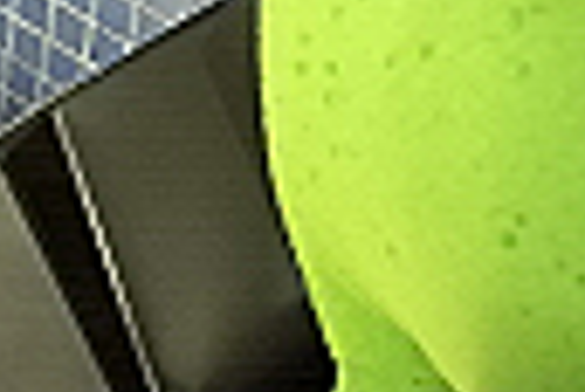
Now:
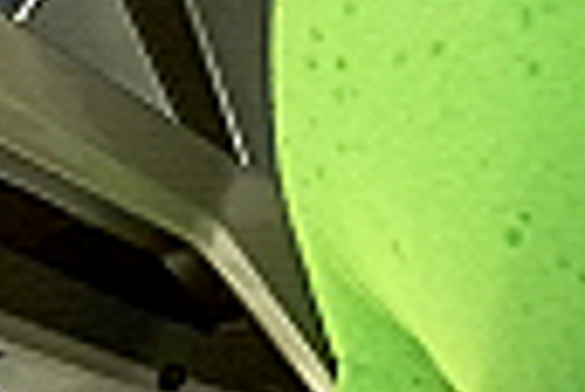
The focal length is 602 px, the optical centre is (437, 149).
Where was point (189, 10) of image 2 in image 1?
[86, 208]
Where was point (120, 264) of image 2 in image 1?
out of view
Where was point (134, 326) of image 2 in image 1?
out of view
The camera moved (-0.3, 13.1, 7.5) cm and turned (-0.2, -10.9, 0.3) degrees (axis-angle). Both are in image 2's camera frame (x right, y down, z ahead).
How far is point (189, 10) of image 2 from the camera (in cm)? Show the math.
Match in image 1: (86, 208)
Lens distortion: small
With the camera's turn undone = (86, 208) rotated by (0.2, 10.9, -0.3) degrees = (226, 202)
Disparity in y = 202 - 10 = 192 px
Pixels from centre = 202 - 149 = 53 px
Depth = (focal length * move down - pixels from centre * move ahead) / disparity = (602 * 13.1 - 53 * 7.5) / 192 = (7886.2 - 397.5) / 192 = 7488.7 / 192 = 39.0 cm
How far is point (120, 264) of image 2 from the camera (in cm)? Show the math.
Match in image 1: out of view, so can't triangulate
Estimated depth ~ 18.7 cm
